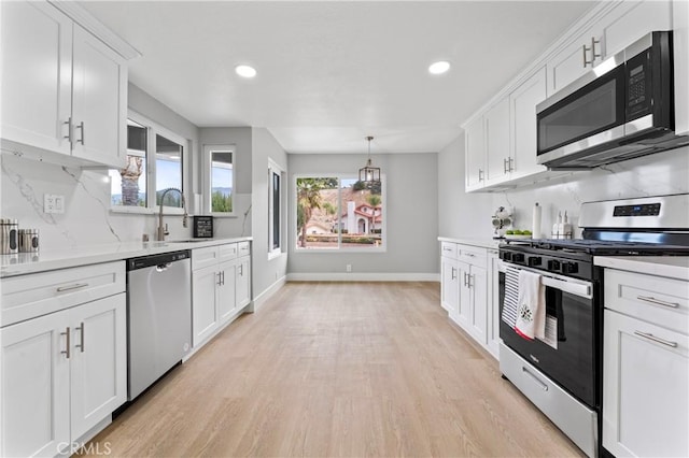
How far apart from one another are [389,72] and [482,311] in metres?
2.16

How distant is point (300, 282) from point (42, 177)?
177 inches

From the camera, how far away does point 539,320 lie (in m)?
1.83

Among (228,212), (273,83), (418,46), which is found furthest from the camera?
(228,212)

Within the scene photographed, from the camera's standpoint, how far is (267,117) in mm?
3869

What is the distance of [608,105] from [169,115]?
382cm

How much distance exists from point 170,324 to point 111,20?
6.56 ft

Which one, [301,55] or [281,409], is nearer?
[281,409]

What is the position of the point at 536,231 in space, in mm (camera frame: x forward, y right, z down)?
(2830, 1673, 23)

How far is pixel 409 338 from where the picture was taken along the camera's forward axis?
315 centimetres

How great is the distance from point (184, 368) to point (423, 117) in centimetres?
352

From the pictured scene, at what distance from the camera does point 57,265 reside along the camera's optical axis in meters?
1.40

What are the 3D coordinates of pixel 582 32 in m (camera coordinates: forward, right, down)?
(2.01, 1.47, -1.21)

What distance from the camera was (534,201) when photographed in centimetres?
305

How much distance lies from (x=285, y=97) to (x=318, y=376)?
2582 millimetres

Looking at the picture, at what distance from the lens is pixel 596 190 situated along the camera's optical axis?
2.28 metres

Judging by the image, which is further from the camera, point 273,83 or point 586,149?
point 273,83

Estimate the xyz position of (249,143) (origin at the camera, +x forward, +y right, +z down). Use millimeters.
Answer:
(4254, -1247, -1120)

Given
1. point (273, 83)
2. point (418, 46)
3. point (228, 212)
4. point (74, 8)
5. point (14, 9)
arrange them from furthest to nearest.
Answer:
point (228, 212) > point (273, 83) > point (418, 46) > point (74, 8) > point (14, 9)

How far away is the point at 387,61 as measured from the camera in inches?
99.8

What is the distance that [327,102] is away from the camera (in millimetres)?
3391

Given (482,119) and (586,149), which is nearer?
(586,149)

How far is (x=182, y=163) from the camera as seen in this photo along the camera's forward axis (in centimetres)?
395
